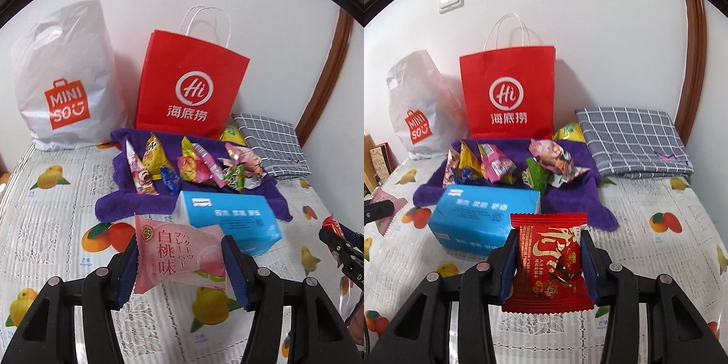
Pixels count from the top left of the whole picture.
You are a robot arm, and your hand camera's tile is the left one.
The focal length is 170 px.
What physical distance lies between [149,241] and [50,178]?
10.90 inches

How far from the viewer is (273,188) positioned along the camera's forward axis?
14.07 inches

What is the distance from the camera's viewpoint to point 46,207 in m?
0.214

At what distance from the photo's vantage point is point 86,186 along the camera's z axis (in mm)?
269

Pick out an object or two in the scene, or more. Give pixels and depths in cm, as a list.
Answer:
- plastic bag (65,92): 23.9 cm
- towel (135,201): 23.5 cm
- tablecloth (45,224): 19.4 cm

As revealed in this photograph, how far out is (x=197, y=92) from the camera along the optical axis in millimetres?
349

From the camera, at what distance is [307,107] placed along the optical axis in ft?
1.849

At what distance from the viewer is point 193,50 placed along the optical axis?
0.907 feet

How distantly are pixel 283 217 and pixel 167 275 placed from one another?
1.090ft

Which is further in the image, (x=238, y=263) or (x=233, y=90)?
(x=233, y=90)

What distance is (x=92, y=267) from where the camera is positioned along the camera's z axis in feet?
0.580

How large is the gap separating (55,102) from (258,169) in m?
0.439

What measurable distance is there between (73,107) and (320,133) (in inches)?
34.35

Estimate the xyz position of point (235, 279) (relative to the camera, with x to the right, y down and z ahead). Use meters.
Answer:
(0.028, 0.049, 0.074)

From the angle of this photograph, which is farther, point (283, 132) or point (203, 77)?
point (283, 132)

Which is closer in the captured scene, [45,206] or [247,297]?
[247,297]

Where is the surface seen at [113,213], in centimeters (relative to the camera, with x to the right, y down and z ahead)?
(-9.8, 4.4, 23.0)

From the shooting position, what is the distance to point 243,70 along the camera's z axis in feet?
1.072
